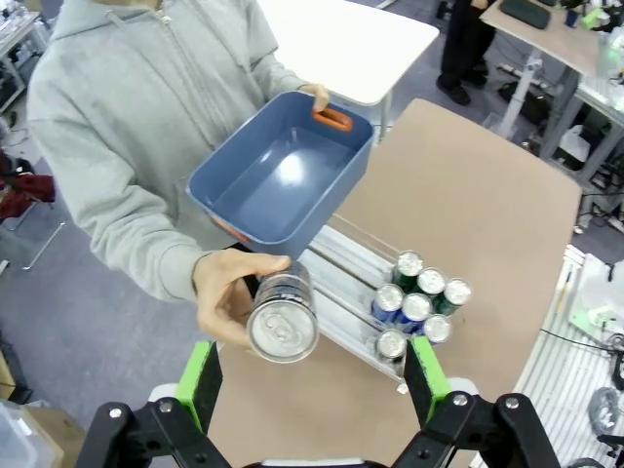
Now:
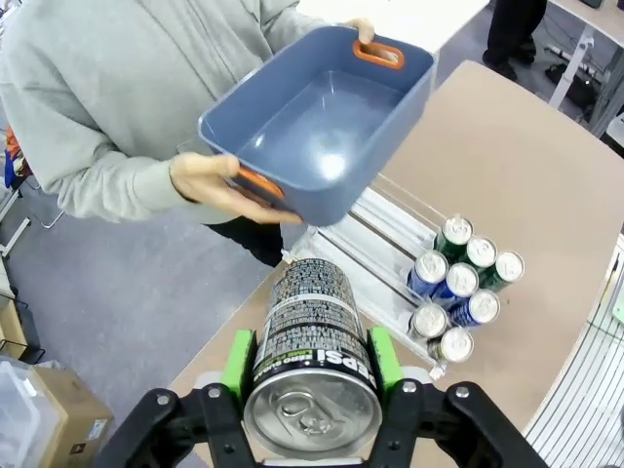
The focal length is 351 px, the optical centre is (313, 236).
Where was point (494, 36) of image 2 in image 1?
[447, 62]
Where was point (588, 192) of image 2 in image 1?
[535, 213]
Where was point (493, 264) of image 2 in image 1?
[442, 292]
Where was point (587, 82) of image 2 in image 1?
[540, 97]
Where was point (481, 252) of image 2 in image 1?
[431, 281]
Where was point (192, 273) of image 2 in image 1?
[171, 309]
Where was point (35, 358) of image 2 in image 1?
[23, 398]
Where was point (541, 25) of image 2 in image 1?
[493, 46]
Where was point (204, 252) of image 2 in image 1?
hidden
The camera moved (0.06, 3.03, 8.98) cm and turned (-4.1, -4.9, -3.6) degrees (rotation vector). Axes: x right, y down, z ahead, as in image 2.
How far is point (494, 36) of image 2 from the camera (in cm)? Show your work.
In image 1: (447, 62)
Lens distortion: too large to triangulate
Estimated depth ≈ 177.6 cm
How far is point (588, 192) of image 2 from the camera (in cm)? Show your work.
In image 1: (535, 213)
Lens distortion: too large to triangulate
Estimated depth ≈ 66.0 cm
